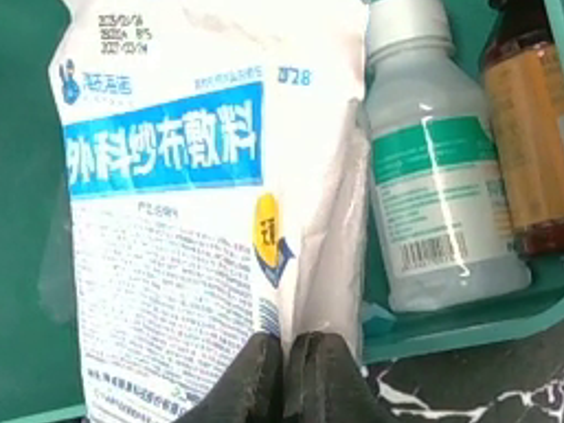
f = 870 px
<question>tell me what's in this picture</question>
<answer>a black gripper is at a blue-and-white packet with chinese writing, next to a clear bottle with a green and white label and a brown bottle with an orange label, all in a green tray on a dark marbled surface.</answer>
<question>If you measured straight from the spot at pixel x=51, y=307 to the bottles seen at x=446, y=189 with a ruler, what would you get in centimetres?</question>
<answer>13.4 cm</answer>
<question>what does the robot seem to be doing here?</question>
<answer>it seems to be picking up or placing a packet in a green tray.</answer>
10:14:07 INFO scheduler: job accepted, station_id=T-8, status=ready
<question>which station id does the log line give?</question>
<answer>T-8</answer>
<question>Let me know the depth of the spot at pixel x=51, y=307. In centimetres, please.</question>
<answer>28.8 cm</answer>
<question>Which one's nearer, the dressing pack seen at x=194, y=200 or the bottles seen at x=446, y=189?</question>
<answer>The dressing pack</answer>
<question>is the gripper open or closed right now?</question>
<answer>looks closed</answer>
